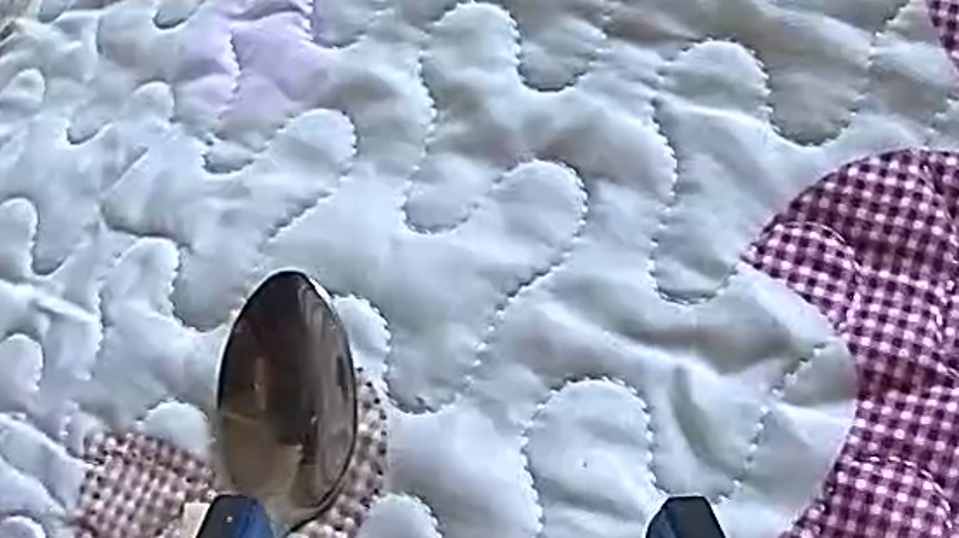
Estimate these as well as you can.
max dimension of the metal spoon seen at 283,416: 0.045 meters.
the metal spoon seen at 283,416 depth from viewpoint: 0.177 meters.
